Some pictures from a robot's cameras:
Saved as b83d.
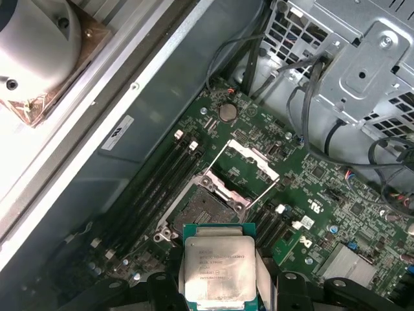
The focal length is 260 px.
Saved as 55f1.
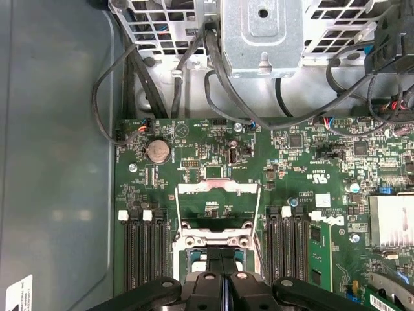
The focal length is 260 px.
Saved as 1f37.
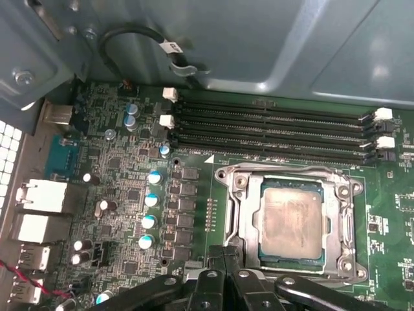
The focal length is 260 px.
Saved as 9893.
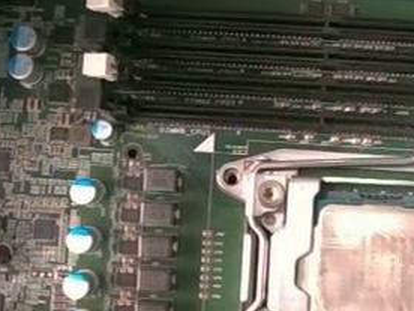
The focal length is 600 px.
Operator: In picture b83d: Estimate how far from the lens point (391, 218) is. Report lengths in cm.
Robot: approx. 28.3 centimeters
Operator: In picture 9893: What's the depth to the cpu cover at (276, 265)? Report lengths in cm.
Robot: approx. 17.9 centimeters
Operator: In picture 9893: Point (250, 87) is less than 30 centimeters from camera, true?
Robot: yes
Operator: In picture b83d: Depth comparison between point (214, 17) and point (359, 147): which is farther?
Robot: point (359, 147)
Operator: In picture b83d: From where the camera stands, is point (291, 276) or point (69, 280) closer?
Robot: point (291, 276)
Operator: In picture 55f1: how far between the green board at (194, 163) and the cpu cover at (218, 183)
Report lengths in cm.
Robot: approx. 2.8 centimeters
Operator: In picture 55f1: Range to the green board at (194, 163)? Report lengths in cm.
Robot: approx. 23.0 centimeters
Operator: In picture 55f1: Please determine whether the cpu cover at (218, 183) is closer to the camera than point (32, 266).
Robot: no
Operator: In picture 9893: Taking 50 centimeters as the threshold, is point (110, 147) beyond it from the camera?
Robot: no
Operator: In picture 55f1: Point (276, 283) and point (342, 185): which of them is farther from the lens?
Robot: point (342, 185)
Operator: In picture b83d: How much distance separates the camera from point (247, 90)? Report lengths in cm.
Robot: approx. 30.8 centimeters
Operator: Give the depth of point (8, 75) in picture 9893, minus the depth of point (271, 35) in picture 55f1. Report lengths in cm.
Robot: 4.9 centimeters
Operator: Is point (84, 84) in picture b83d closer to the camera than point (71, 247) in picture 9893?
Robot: no
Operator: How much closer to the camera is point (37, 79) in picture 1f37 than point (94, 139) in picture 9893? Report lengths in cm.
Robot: 7.0 centimeters
